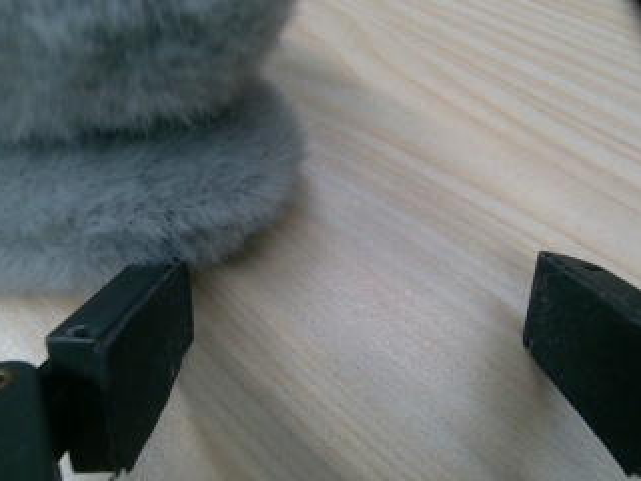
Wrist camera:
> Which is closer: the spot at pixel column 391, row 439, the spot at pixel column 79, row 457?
The spot at pixel column 79, row 457 is closer.
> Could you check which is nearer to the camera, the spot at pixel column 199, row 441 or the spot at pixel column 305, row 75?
The nearer one is the spot at pixel column 199, row 441.
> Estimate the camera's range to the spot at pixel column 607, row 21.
Looks like 162 mm.
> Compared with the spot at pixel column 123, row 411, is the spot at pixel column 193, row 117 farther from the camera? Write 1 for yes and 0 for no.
1
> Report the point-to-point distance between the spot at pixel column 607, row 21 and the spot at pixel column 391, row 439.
It's about 169 mm.
